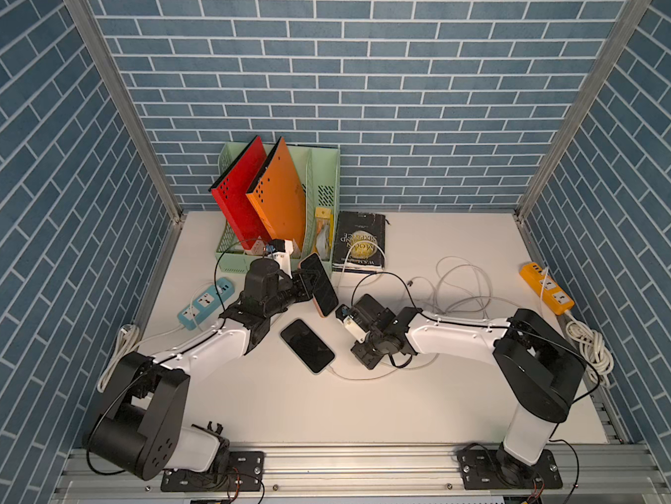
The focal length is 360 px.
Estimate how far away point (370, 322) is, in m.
0.722
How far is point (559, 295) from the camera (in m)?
0.992
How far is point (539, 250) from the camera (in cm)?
119.8
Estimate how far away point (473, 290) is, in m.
1.047
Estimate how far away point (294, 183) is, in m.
1.078
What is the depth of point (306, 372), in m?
0.885
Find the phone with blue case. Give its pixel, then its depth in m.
(315, 354), 0.911 m
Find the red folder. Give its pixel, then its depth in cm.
(229, 192), 88.7 cm
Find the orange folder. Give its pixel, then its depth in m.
(276, 192), 0.895 m
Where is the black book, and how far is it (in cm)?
(359, 248), 110.2 cm
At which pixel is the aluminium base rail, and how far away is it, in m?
(354, 491), 0.739 m
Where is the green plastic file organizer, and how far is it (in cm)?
(230, 252), 111.7 cm
